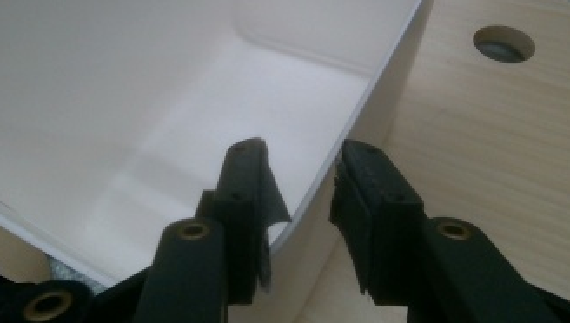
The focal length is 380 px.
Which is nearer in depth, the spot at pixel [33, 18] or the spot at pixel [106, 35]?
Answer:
the spot at pixel [33, 18]
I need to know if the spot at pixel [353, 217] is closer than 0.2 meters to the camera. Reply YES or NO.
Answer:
YES
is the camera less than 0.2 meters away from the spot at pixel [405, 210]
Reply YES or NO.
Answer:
YES
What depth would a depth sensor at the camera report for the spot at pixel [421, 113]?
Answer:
~0.296 meters
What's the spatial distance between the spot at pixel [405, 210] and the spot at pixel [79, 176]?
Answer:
~0.246 meters
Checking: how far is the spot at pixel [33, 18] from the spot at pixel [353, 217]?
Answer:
~0.213 meters
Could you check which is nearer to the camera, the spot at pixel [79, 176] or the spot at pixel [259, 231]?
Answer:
the spot at pixel [259, 231]
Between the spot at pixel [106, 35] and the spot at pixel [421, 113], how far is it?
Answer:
~0.235 meters
